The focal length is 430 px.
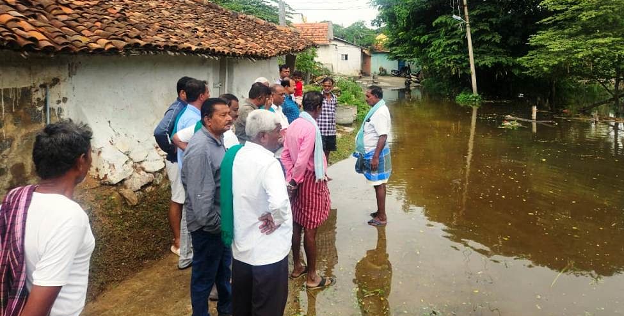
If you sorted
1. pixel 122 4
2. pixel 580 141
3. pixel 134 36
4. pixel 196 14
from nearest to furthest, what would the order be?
pixel 134 36, pixel 122 4, pixel 196 14, pixel 580 141

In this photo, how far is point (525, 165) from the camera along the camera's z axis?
9.14m

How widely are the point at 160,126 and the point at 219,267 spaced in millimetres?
1549

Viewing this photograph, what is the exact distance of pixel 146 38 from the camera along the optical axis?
5212 mm

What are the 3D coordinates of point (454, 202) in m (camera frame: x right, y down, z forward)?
(2.30, 0.72, 6.88)

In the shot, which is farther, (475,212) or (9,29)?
(475,212)

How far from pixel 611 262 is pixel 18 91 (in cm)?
644

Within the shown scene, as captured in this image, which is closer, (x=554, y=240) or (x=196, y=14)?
(x=554, y=240)

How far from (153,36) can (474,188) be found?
5.73 m

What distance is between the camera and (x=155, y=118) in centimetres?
597

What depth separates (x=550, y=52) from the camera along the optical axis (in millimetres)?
17996

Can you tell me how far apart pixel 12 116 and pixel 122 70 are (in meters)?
1.52

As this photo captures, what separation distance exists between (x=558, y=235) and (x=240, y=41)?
6.11 m

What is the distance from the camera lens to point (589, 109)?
17680 millimetres

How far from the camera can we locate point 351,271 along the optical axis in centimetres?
463

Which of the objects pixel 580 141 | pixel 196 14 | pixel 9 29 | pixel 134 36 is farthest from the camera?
pixel 580 141

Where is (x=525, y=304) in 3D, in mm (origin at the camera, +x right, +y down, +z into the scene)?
(1980, 1360, 3931)

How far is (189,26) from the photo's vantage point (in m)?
7.04

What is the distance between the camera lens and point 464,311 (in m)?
3.83

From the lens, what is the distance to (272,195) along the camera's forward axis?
256 cm

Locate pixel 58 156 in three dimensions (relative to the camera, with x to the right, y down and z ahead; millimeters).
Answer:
(-1044, -7, 1778)

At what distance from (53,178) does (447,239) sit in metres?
4.72

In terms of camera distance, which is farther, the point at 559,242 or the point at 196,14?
the point at 196,14
